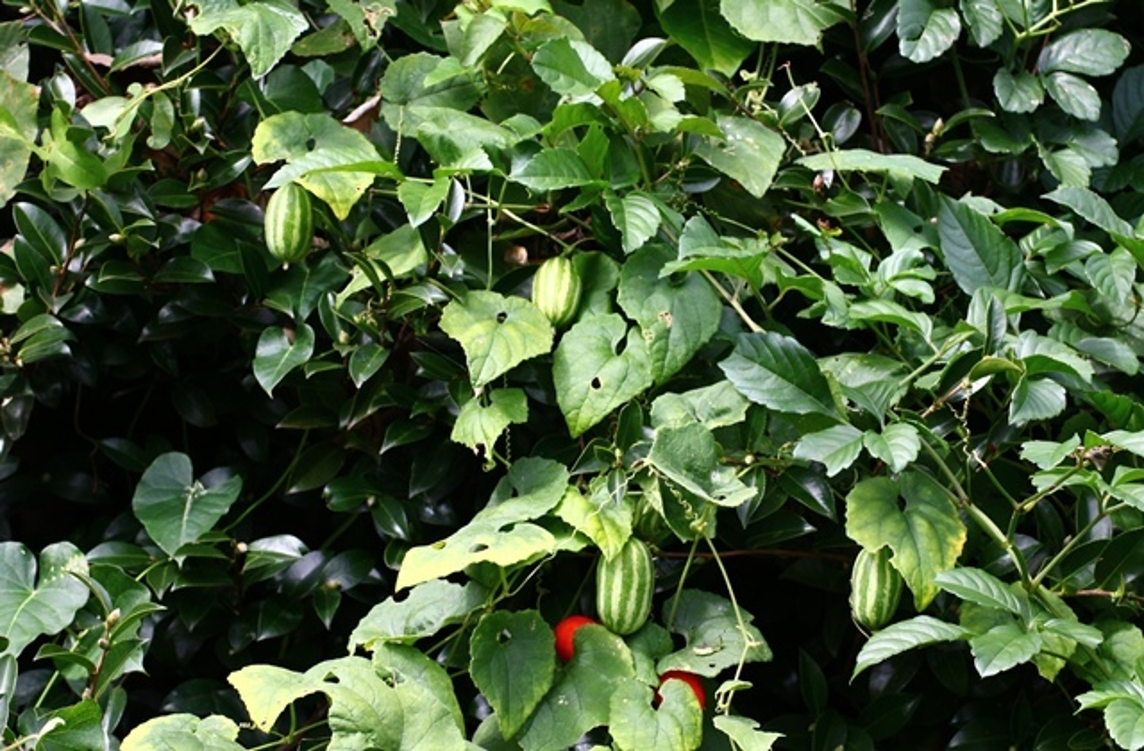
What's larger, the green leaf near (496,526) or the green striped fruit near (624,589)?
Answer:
green leaf
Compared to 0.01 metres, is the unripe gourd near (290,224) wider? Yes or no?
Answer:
yes
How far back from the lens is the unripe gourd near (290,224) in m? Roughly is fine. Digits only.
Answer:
1.4
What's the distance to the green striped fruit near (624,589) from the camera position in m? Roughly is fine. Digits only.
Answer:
1.3
